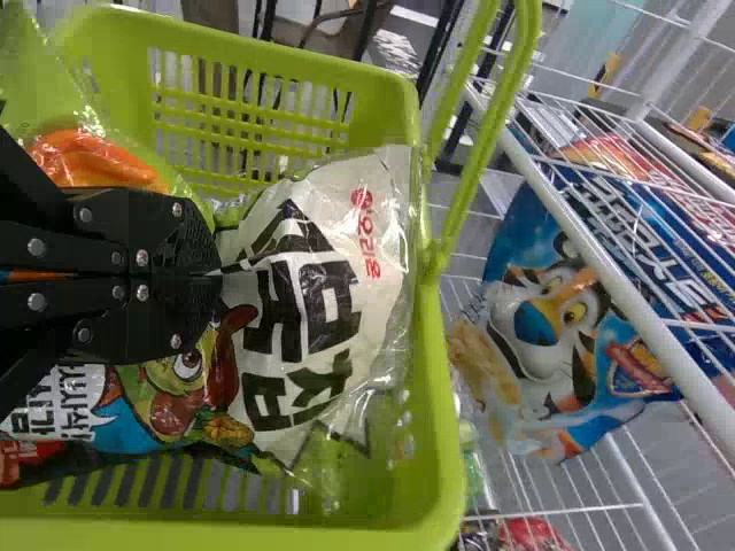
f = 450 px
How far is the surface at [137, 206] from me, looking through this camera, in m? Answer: 0.125
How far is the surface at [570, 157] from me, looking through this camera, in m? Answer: 0.471
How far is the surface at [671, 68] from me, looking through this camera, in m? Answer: 0.494
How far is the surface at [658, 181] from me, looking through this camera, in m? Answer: 0.438
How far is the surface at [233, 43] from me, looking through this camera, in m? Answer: 0.330
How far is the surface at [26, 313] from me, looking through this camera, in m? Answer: 0.089
